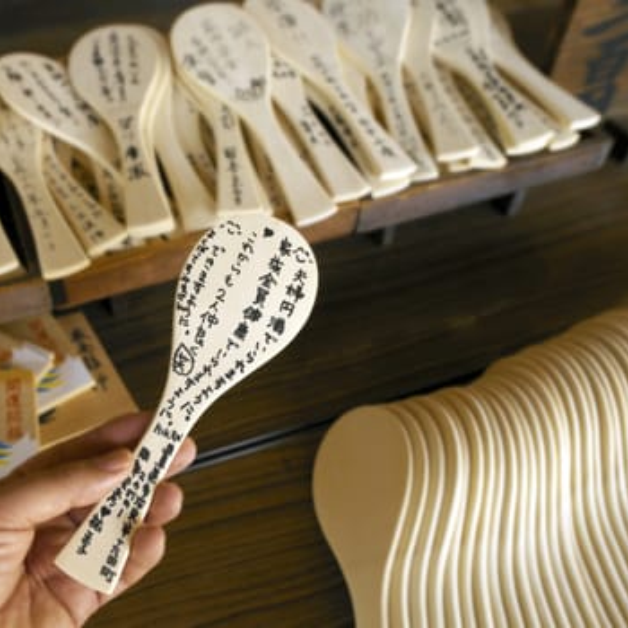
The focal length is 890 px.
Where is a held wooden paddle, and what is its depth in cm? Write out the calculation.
Location: (207, 363)
Edges: (81, 582), (282, 223)
Span in pixels = sqrt((282 - 81)^2 + (582 - 223)^2) = 411 px
Actual span: about 17.1 cm
Depth = focal length * actual span / span in pixels = 890 * 17.1 / 411 = 37.0 cm
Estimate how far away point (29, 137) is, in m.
0.52
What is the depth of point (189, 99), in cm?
54.3
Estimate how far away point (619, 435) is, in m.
0.42
